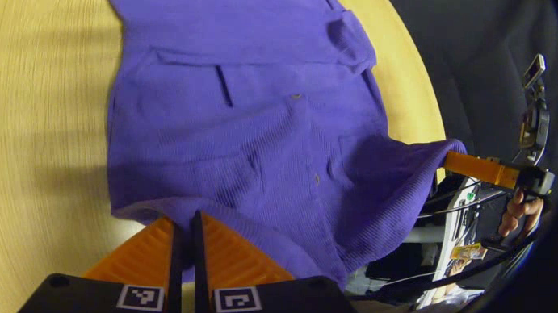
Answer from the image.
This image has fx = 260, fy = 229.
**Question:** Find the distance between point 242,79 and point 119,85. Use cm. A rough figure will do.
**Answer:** 14 centimeters

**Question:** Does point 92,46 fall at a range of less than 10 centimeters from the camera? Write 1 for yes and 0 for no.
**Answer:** 0

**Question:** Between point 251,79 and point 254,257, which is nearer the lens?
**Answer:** Point 254,257

